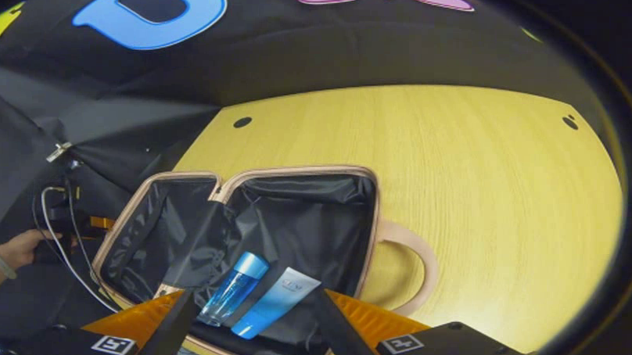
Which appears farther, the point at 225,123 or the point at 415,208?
the point at 225,123

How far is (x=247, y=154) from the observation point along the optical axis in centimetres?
47.4

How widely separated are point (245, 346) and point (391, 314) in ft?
0.685

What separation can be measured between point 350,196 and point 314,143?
17.0cm

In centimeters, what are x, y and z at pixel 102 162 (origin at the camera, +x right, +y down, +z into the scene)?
(-56.2, -8.2, 44.8)

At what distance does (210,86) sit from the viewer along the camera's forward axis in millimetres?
530

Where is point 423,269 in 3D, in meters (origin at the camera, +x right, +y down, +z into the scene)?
(0.143, 0.114, 0.246)

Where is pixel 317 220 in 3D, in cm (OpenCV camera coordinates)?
(0.3, 6.6, 32.1)

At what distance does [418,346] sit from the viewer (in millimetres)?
63

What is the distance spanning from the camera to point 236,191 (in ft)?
1.086

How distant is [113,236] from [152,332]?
1.251 feet

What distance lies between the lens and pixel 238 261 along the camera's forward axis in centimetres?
27.4

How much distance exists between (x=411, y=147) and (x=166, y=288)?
0.446 metres

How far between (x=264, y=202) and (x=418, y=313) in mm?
288

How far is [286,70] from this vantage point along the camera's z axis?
532 mm

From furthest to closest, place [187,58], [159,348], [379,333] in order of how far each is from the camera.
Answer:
[187,58], [379,333], [159,348]

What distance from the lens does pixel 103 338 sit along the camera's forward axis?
0.038m

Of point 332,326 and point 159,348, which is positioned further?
point 332,326

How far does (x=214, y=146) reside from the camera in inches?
20.85

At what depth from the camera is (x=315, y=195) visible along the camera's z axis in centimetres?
32.8

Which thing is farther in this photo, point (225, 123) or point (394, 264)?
point (225, 123)

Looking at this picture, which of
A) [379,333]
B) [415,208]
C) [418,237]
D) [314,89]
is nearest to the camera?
[379,333]

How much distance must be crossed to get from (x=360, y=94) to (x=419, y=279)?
18.19 inches
